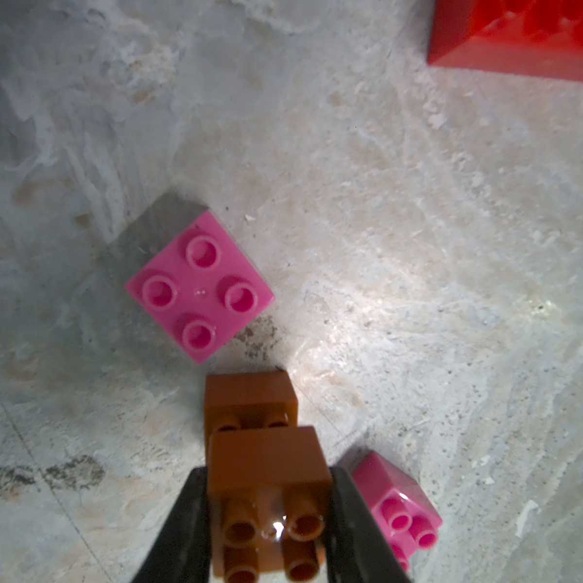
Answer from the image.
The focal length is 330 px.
Treating the picture as a map oriented with south at the top, which is further south: the orange lego brick seen at column 270, row 480 or the pink square brick seen at column 199, row 288?
the pink square brick
To push the pink square brick seen at column 199, row 288 off the farther of the photo's left and right edges, which side of it do I poke, right or left?
left
Going from the bottom of the image toward the top, which do you get to later: the orange lego brick seen at column 270, row 480 or the pink square brick seen at column 199, row 288?
the pink square brick
